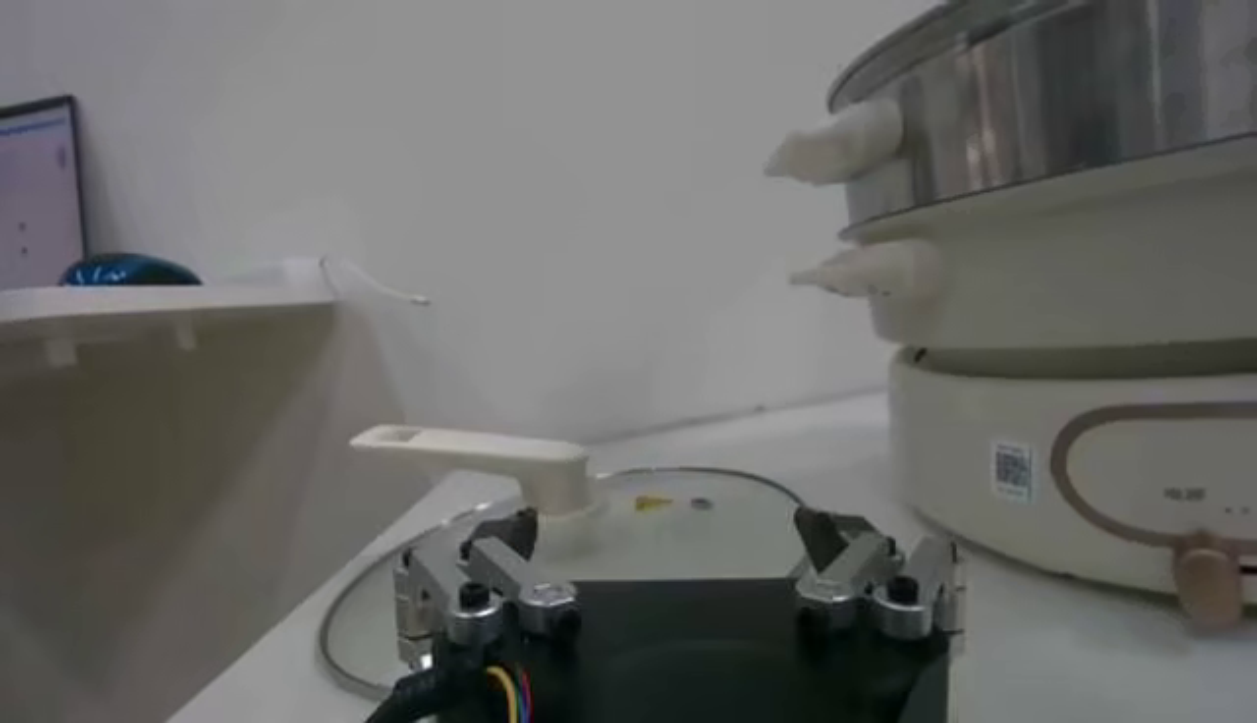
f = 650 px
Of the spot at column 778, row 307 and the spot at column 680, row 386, the spot at column 778, row 307 is higher.
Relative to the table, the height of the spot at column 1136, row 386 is 8.7 cm.
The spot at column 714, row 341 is 8.4 cm above the table.
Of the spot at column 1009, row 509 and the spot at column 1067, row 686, the spot at column 1067, row 686 is lower.
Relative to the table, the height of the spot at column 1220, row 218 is 14.0 cm.
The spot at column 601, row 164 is 28.5 cm above the table.
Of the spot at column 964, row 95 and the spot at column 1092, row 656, the spot at column 1092, row 656 is lower.
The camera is 15.3 cm above the table.
